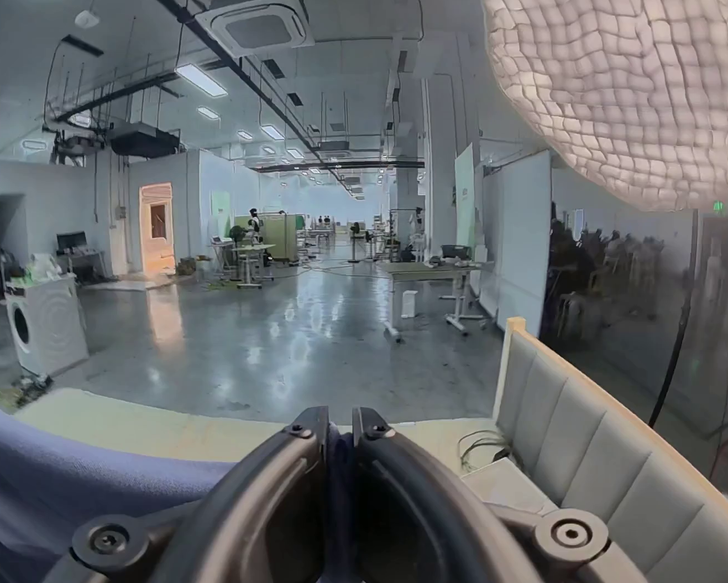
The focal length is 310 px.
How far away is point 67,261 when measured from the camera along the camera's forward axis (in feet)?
15.207

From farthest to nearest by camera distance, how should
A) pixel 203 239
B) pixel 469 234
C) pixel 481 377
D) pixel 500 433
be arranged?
pixel 203 239 → pixel 469 234 → pixel 481 377 → pixel 500 433

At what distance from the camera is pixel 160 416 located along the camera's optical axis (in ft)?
3.230

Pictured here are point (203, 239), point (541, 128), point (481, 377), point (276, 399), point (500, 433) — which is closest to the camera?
point (541, 128)

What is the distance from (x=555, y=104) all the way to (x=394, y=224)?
6254 mm

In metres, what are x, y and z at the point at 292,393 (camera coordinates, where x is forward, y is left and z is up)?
(2.145, 0.505, -0.735)

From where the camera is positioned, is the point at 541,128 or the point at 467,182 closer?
the point at 541,128

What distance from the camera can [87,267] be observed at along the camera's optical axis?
5.214m

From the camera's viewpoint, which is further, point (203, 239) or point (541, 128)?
point (203, 239)

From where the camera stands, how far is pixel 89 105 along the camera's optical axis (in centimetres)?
347.0

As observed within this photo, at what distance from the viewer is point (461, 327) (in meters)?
3.381

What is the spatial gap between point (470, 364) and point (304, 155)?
20.591 ft

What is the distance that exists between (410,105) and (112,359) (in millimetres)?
7122

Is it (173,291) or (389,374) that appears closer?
(389,374)

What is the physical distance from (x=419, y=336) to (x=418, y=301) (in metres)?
1.457

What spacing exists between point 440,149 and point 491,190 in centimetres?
229.7

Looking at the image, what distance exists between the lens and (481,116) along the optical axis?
220.17 inches

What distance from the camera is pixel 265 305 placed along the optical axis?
4443 mm

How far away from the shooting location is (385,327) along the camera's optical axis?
11.622 feet

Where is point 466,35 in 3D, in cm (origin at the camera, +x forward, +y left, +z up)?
(471.4, -218.4, 505.0)

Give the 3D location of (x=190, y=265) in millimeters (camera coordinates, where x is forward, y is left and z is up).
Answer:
(6320, 3855, 557)

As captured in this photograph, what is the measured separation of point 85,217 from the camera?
17.403ft

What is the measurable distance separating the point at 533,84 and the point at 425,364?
7.447ft
